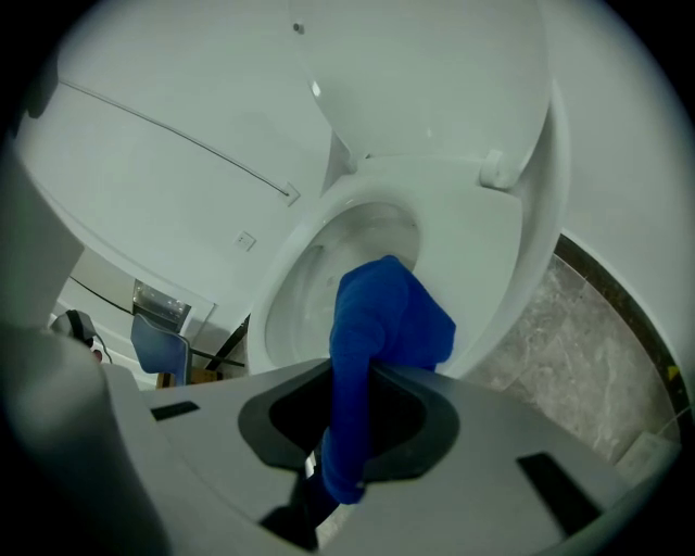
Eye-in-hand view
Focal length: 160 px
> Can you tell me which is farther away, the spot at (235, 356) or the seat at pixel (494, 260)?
The spot at (235, 356)
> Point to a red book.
Not in view
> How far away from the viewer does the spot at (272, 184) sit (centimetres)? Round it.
67cm
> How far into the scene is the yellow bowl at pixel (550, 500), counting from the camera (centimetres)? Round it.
Yellow bowl not found
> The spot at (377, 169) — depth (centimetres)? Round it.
24cm
